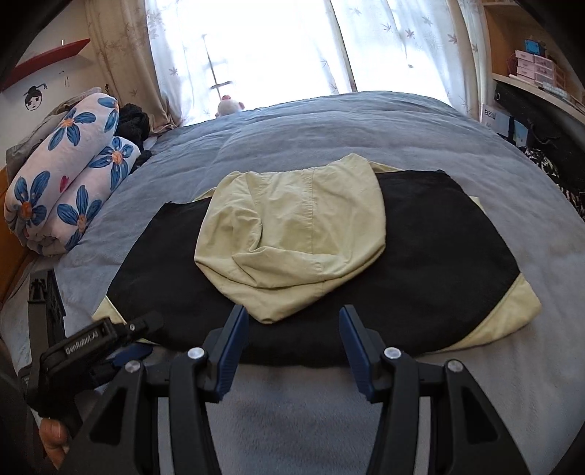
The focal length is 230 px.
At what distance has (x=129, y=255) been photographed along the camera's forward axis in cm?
32.3

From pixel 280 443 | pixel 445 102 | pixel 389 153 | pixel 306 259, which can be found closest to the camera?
pixel 280 443

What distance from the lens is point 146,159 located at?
838mm

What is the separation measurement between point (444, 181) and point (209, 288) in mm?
379

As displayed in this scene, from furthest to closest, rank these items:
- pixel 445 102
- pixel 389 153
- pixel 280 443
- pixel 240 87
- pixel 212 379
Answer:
1. pixel 240 87
2. pixel 445 102
3. pixel 389 153
4. pixel 280 443
5. pixel 212 379

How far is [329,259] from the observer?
22.1 cm

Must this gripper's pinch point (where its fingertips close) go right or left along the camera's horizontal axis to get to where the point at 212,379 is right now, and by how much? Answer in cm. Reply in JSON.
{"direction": "left", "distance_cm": 3.0}

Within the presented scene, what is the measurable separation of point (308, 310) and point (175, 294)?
162mm

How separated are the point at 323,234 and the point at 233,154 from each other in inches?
17.49

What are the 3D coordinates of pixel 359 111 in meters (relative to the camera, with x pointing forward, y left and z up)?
(0.653, -0.235, 0.495)

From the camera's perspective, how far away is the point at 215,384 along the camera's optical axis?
0.212 feet

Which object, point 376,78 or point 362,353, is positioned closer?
point 362,353

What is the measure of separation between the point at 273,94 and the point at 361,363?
136.9 cm

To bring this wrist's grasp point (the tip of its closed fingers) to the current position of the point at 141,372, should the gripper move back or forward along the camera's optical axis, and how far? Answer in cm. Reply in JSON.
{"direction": "back", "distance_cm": 7.0}

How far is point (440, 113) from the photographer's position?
1.971ft

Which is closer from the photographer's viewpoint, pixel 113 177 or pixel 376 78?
pixel 113 177

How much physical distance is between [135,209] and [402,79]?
1.345 meters

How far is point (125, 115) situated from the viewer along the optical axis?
76.5 centimetres

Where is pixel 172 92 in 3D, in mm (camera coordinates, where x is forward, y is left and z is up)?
(965, 738, 976)

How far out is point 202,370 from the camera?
0.070m

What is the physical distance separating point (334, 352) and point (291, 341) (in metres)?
0.039

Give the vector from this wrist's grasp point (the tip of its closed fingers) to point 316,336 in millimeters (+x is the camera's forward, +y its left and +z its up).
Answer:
(57, -19, -38)

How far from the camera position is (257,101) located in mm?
1098

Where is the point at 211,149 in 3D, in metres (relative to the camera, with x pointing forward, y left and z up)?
(0.641, 0.264, 0.333)

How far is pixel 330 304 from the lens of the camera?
202 mm

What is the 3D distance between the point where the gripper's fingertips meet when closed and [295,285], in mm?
80
